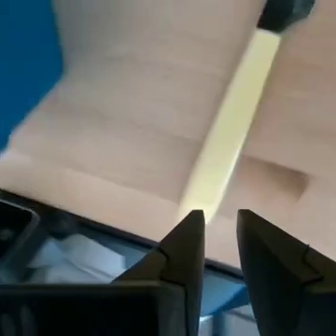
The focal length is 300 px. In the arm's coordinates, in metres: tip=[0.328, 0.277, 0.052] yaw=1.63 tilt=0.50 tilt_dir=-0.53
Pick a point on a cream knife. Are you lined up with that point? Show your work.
Cream knife: at (228, 131)
Where the gripper would land: (236, 162)
Gap right in the picture: about -0.005 m
Gap up in the picture: about 0.015 m
Picture right, in the arm's axes = (cos(yaw), sin(yaw)) = (cos(1.63), sin(1.63)) = (-0.059, 0.998)
Picture up, in the arm's axes = (-sin(yaw), cos(yaw)) = (-0.998, -0.059)
Move = gap right * picture right + gap up * picture up = -0.005 * (-0.059, 0.998) + 0.015 * (-0.998, -0.059) = (-0.015, -0.006) m
Target = tip + move = (0.328, 0.277) + (-0.015, -0.006) = (0.313, 0.271) m
Distance to move = sqrt((-0.015)^2 + (-0.006)^2) = 0.016 m
Lined up (within 0.02 m)? 0.016 < 0.02, so yes
